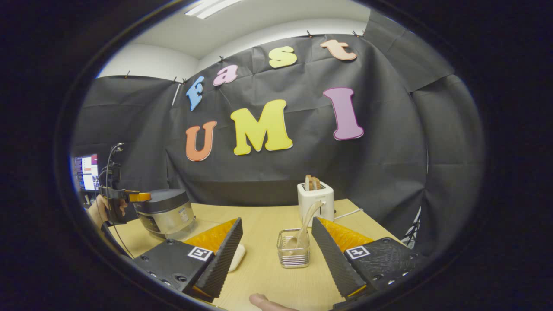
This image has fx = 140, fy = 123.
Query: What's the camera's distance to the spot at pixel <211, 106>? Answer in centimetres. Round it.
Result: Looks like 90 centimetres.
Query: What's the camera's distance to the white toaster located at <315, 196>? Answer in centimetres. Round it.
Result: Looks like 47 centimetres.
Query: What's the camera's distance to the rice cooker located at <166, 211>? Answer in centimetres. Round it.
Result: Looks like 36 centimetres.
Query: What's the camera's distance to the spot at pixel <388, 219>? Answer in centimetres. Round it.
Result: Looks like 53 centimetres.
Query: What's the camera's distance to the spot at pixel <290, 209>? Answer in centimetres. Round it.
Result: Looks like 70 centimetres.
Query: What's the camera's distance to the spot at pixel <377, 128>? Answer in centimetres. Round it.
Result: Looks like 55 centimetres.
